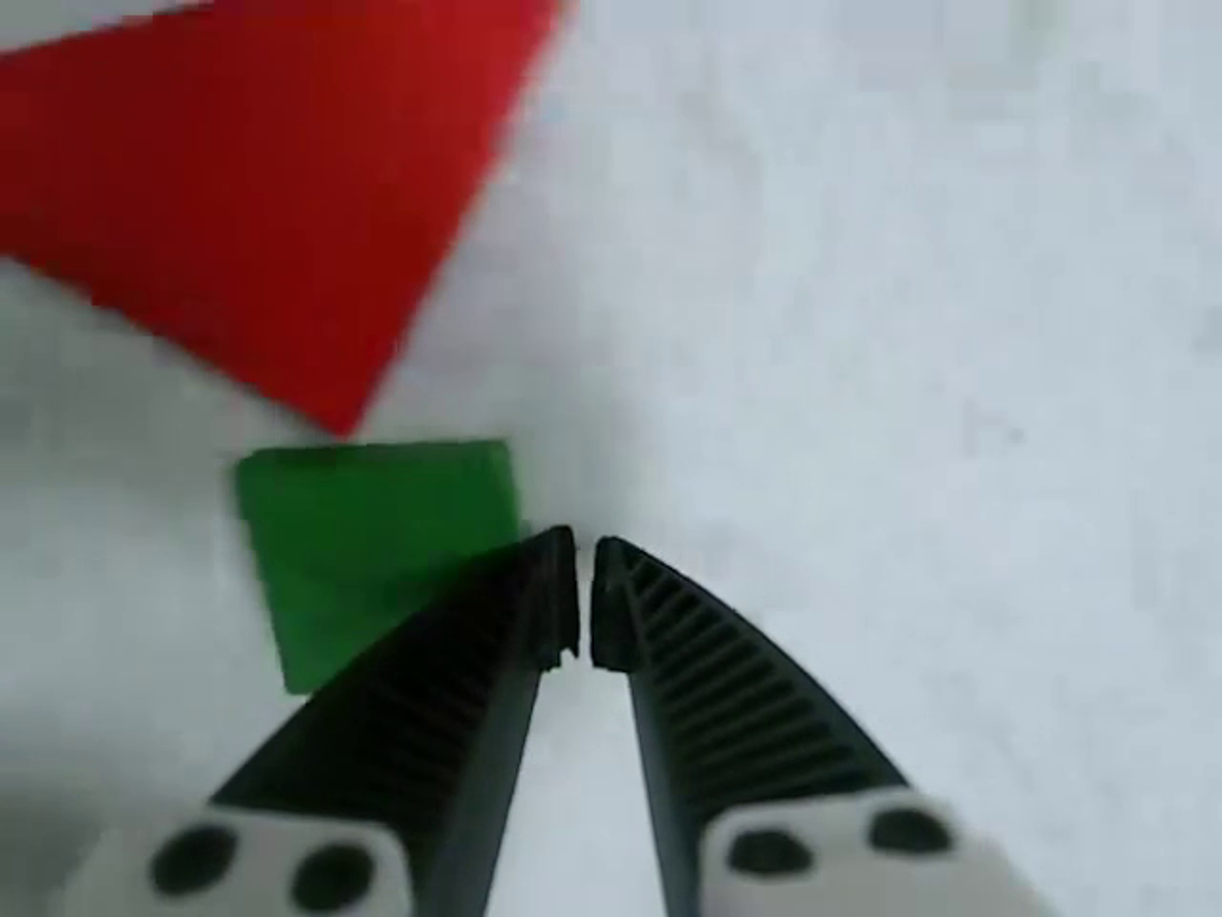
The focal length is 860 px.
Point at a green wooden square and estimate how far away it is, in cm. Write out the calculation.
Pixel: (373, 545)
Edge pixels: (258, 578), (516, 509)
Size in pixels = √((516 - 258)² + (578 - 509)²) = 267 px
Real size ≈ 3.6 cm
Distance = focal length · real size / size in pixels = 860 · 3.6 / 267 = 11.6 cm
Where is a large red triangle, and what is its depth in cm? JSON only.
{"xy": [270, 182], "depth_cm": 10.2}
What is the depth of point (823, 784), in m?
0.09
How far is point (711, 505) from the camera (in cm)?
12.4
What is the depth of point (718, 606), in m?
0.11
